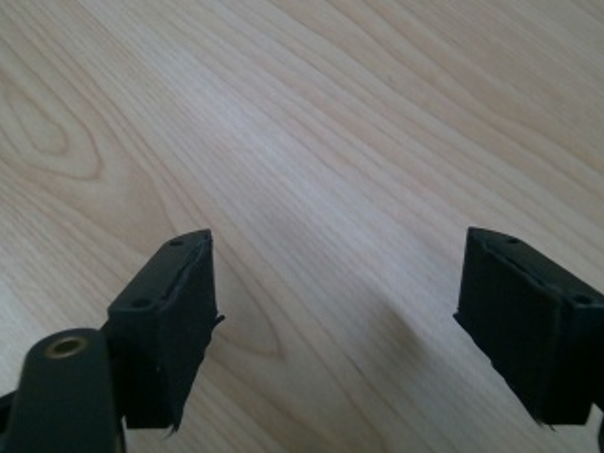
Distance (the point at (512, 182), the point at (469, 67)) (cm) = 5
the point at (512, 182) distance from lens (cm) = 15
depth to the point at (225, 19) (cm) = 16
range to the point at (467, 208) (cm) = 14
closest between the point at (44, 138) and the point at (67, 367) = point at (67, 367)
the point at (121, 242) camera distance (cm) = 12
